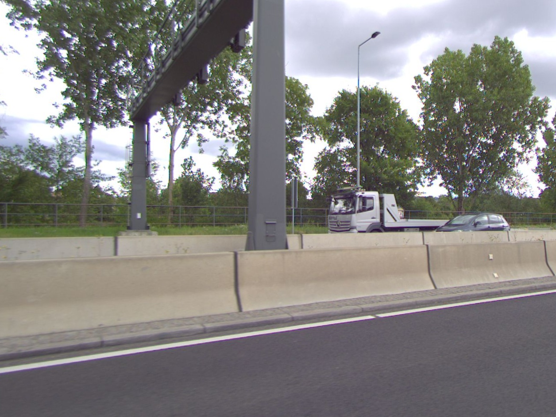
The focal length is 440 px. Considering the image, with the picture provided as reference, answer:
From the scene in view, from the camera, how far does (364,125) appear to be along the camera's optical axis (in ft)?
110

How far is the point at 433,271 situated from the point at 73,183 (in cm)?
2650

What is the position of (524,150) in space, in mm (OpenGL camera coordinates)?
(25112, 5728, -41641)

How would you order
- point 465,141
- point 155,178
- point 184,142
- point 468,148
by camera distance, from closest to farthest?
point 184,142, point 155,178, point 465,141, point 468,148

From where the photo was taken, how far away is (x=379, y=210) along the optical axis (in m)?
20.1

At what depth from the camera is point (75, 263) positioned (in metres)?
5.24

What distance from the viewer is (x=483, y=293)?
6992mm

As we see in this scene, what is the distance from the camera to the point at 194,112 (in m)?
29.7

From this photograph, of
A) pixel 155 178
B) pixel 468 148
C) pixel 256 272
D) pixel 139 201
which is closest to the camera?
pixel 256 272

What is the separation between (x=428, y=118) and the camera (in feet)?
143

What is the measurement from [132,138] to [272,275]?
16.0 m

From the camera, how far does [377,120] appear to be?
3318 centimetres

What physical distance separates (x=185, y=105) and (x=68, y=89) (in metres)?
6.73

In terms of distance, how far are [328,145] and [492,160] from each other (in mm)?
16122

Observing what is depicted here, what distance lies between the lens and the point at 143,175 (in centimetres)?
2062

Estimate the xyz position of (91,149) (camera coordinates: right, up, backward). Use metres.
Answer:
(-10.42, 3.20, -26.26)

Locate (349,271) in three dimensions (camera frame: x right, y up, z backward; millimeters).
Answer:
(1123, -942, -6754)

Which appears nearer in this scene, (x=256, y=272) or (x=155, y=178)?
(x=256, y=272)

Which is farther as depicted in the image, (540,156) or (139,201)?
(540,156)

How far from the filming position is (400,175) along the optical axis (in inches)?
1365

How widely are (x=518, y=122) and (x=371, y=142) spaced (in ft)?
58.0

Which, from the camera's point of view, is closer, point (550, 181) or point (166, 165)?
point (166, 165)

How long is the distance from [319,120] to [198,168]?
906 centimetres
